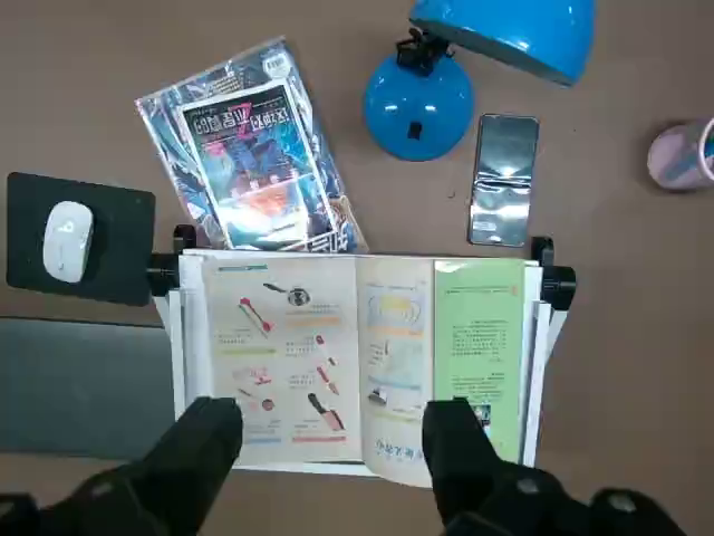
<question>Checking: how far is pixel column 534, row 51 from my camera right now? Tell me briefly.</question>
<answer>22.2 cm from the camera.</answer>
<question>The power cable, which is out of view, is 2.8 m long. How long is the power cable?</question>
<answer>The power cable is 2.8 m long.</answer>
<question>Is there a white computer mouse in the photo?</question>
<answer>Yes, a white mouse is resting on a black pad.</answer>
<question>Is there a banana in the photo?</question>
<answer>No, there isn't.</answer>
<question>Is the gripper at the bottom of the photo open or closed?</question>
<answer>It is open.</answer>
